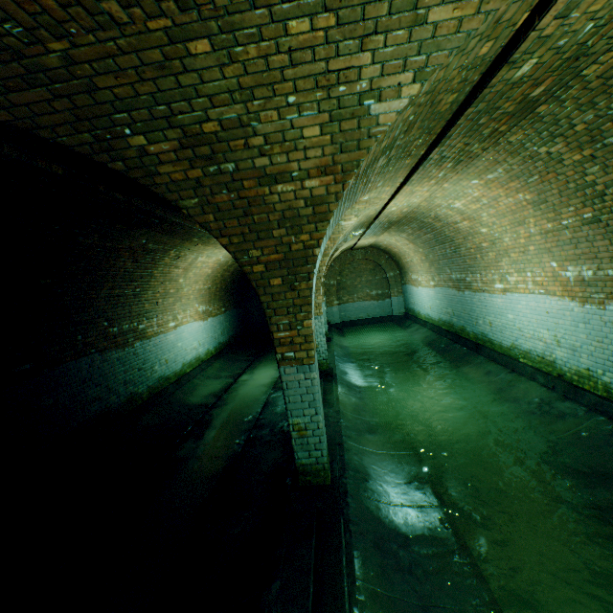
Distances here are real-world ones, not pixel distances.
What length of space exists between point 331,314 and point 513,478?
14162 mm

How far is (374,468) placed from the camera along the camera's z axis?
4.79 m

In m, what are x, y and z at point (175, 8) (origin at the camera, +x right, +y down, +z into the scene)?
(-0.71, -1.63, 1.67)

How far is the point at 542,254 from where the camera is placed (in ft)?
19.4

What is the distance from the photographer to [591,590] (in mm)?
2926

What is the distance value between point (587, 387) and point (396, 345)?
810cm

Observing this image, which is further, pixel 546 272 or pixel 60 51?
pixel 546 272

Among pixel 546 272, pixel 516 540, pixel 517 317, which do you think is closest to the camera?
pixel 516 540

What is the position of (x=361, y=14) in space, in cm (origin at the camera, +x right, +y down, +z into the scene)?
(33, -174, 183)

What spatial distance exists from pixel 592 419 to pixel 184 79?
7.11 m

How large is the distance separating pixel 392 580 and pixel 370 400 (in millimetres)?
4650

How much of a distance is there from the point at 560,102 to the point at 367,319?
15.8 metres

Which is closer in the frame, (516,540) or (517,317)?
(516,540)

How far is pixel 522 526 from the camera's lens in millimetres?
3713

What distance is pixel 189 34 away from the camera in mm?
1826

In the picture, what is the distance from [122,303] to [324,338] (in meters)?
5.32

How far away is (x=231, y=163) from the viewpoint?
8.95 feet

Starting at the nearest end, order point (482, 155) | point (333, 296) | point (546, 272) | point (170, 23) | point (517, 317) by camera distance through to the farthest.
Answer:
point (170, 23) → point (482, 155) → point (546, 272) → point (517, 317) → point (333, 296)

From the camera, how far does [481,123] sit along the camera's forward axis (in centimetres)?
336

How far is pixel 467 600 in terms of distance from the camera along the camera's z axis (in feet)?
9.40

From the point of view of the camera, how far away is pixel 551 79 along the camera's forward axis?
2.70m

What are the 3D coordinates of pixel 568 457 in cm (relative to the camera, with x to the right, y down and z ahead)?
(392, 226, 459)

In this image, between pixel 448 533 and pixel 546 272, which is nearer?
pixel 448 533
